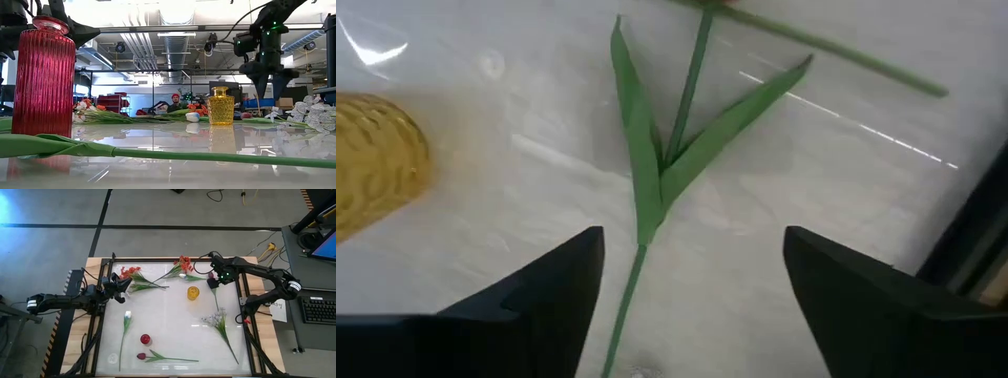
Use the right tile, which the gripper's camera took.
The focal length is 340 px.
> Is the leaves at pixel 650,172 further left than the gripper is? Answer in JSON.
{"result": true}
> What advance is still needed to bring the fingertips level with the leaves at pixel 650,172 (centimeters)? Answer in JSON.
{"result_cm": 6.8}
